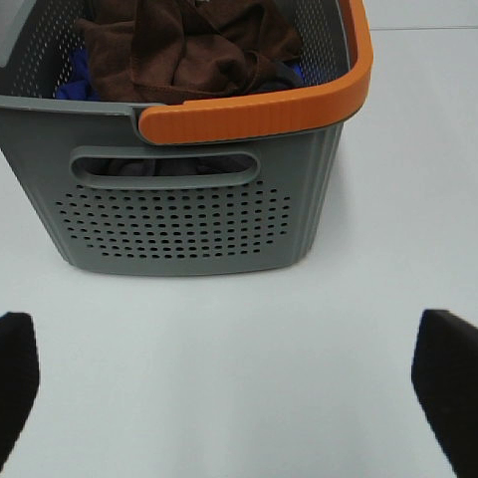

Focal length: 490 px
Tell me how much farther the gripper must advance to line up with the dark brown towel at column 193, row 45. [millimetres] 379 mm
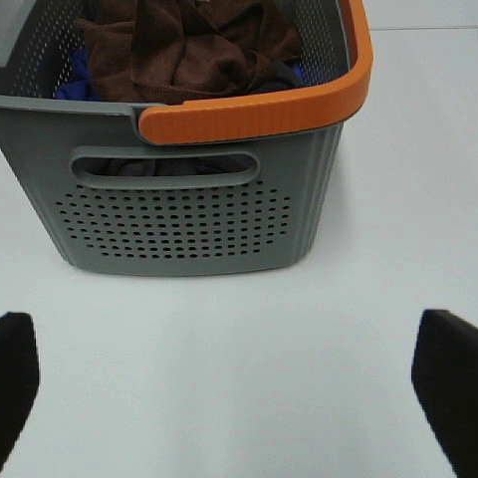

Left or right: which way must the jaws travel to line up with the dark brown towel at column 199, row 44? Left
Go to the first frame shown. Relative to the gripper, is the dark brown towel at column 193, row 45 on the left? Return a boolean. True
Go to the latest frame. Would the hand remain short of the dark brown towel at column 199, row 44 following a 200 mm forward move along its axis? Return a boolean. True
